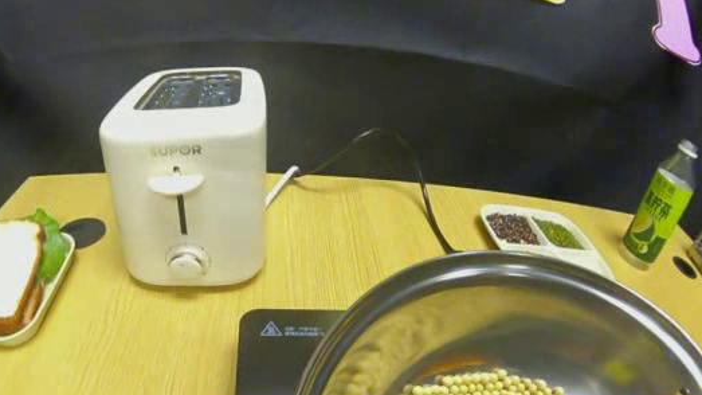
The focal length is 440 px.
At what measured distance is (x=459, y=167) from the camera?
25.04 inches

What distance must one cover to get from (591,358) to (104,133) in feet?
1.160

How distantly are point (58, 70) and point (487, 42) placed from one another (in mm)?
556

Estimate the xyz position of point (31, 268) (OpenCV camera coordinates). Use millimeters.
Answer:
(-241, 49, 258)

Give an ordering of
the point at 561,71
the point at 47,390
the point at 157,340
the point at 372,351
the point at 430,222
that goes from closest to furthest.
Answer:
the point at 372,351
the point at 47,390
the point at 157,340
the point at 430,222
the point at 561,71

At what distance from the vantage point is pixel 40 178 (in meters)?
0.459

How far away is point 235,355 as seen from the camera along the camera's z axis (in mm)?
263

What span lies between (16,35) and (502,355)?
0.627 m

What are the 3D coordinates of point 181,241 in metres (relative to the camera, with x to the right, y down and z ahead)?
(-0.122, 0.033, 0.292)

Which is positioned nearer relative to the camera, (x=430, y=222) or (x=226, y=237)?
(x=226, y=237)

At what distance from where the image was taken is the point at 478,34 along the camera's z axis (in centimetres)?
54.1

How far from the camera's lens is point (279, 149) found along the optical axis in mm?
563

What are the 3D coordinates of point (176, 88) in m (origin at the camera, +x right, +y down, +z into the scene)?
(-0.138, -0.112, 0.334)

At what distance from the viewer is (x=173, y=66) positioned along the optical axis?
478 mm

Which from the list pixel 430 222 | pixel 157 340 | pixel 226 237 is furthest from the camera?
pixel 430 222

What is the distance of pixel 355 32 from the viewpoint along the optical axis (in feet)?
1.675

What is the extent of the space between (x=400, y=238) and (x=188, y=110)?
25.5 cm

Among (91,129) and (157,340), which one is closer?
(157,340)

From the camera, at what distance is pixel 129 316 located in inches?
10.84

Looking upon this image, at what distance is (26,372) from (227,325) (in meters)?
0.155

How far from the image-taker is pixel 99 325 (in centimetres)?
26.1

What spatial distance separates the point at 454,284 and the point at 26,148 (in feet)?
1.854
